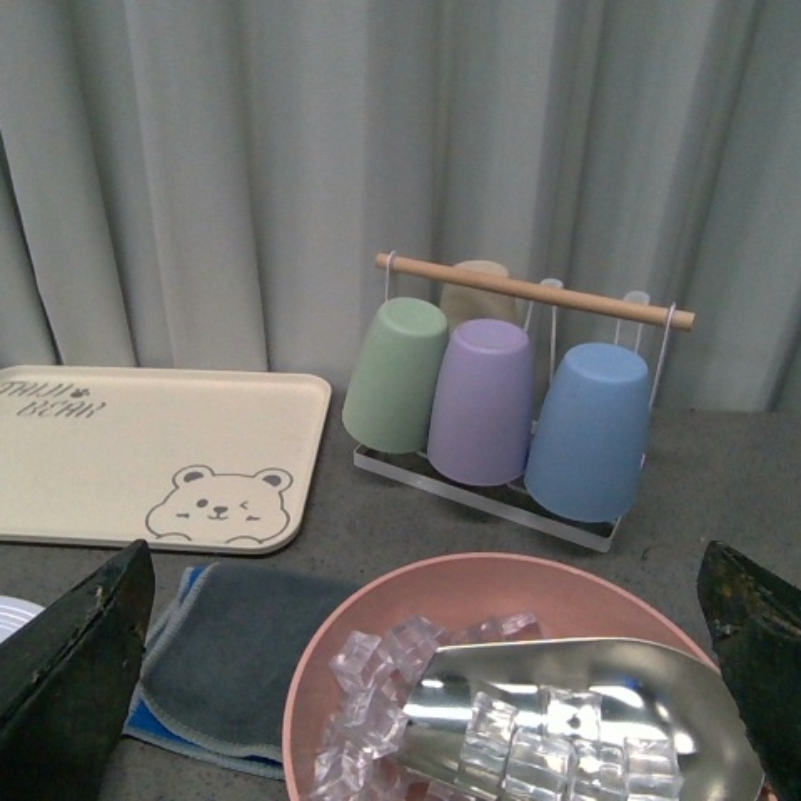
What planar nudge makes the fingers point straight at the metal scoop at (591, 718)? Answer in a sentence.
Answer: Pointing the fingers straight at the metal scoop at (591, 718) calls for a shift of 0.093 meters to the right and 0.189 meters down.
Seen from my wrist camera, is the pink bowl at (409, 609) above or below my line, and how far? Answer in a sentence.
Answer: In the gripper's frame, the pink bowl at (409, 609)'s up/down displacement from the approach line is 0.204 meters down.
How far into the scene is the pink bowl at (409, 609), counting from the camera? Answer in a sentence.
Answer: The pink bowl at (409, 609) has a depth from the camera of 0.358 meters.
